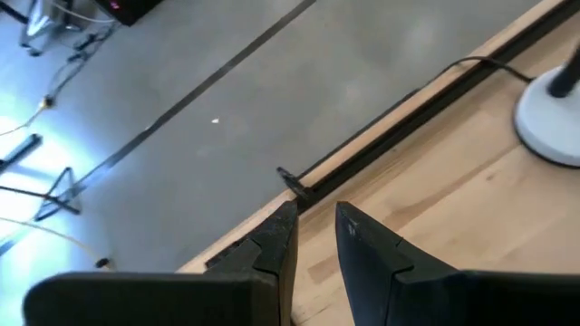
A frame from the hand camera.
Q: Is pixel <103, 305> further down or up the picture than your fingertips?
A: down
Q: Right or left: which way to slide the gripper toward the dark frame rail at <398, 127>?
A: right
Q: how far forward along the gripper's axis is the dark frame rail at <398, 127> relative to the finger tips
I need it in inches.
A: 12.4 inches
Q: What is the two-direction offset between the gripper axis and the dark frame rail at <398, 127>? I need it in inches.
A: right by 5.5 inches, down by 1.4 inches
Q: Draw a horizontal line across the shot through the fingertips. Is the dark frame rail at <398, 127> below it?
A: no
